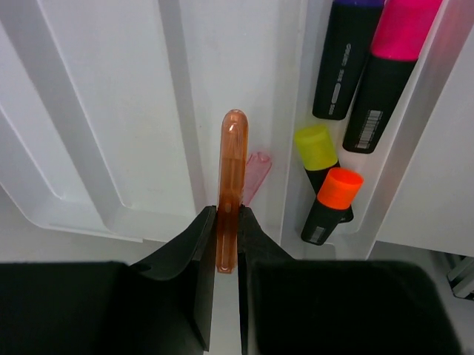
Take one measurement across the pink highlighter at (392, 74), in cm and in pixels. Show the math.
Real size ≈ 2.7 cm
Opposite edges: (367, 63), (408, 81)
Size in pixels = √((408 - 367)² + (81 - 63)²) = 45 px
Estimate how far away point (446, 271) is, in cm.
34.8
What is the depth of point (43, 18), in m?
0.203
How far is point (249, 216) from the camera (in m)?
0.126
